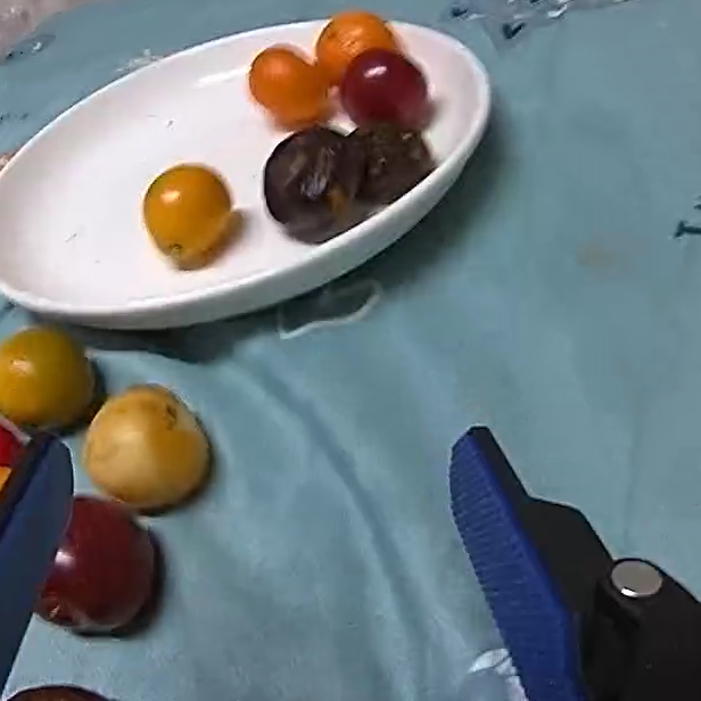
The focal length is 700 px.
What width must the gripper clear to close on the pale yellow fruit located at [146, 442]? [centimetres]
3.6
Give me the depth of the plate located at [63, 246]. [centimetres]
34.2
